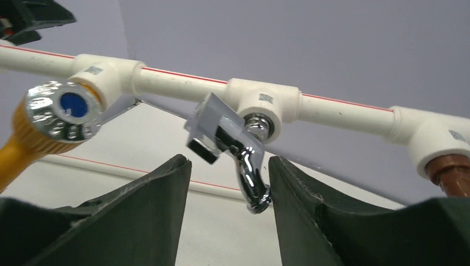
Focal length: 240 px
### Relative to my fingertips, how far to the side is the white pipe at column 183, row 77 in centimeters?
left 4.2 cm

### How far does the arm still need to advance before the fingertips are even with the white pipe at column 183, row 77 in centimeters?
9.4 cm

